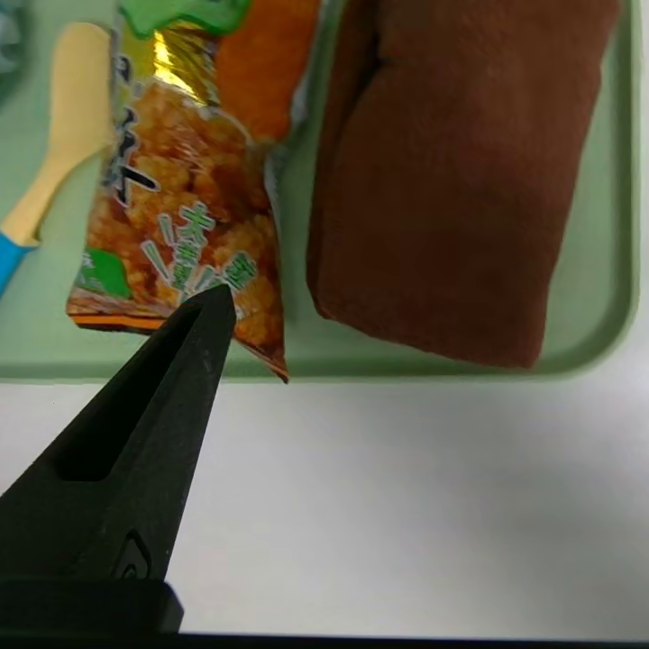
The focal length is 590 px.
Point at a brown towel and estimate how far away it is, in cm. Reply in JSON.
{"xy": [466, 75], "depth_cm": 16.1}
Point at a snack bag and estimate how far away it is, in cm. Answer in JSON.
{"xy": [209, 57], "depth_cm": 18.6}
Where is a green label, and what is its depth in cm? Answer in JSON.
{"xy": [101, 271], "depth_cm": 20.6}
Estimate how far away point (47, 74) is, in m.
0.259
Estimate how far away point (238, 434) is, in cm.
27.6
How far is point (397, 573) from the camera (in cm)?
27.1
